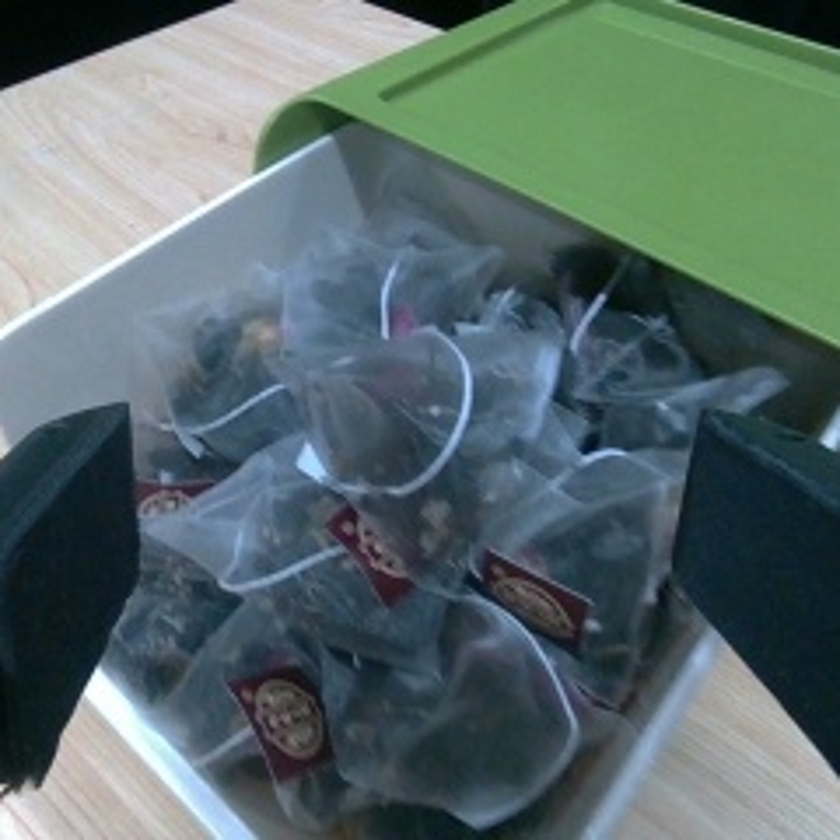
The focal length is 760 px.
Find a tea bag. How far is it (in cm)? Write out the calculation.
Pixel: (460, 740)
Endpoints: (340, 768), (556, 679)
Size in pixels = √((556 − 340)² + (768 − 679)²) = 234 px
Real size ≈ 4.2 cm
Distance from the camera = focal length × real size ÷ size in pixels = 760 × 4.2 ÷ 234 = 13.6 cm
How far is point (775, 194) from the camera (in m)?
0.16
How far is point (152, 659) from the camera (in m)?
0.16
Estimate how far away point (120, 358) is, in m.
0.18
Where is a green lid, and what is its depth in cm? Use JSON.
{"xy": [799, 169], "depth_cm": 17.1}
